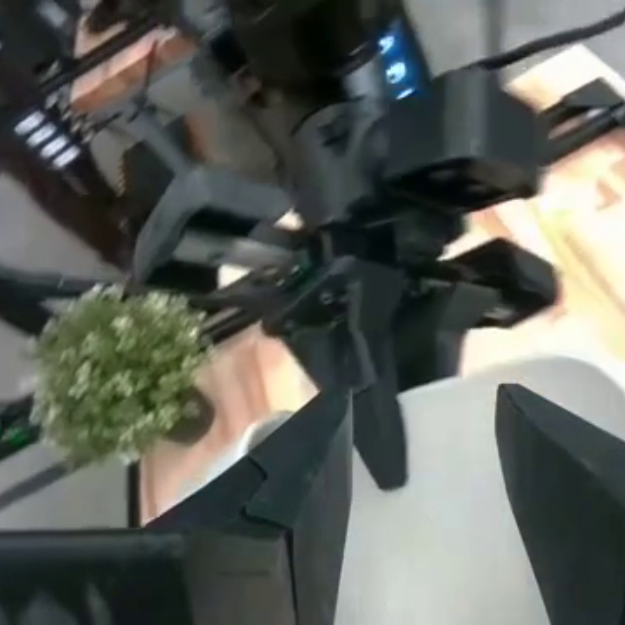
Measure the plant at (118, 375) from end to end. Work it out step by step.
Actual size ≈ 16.9 cm
Endpoints: (117, 455), (121, 288)
Size in pixels = √((121 − 117)² + (455 − 288)²) = 167 px
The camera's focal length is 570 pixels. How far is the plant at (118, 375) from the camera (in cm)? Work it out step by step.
Depth = focal length × actual size / size in pixels = 570 × 16.9 / 167 = 57.7 cm
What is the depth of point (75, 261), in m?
2.610
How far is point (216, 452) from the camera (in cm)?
66.5
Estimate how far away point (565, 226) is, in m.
0.648
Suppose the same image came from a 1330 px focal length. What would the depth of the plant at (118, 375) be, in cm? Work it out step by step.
Depth = focal length × actual size / size in pixels = 1330 × 16.9 / 167 = 134.6 cm
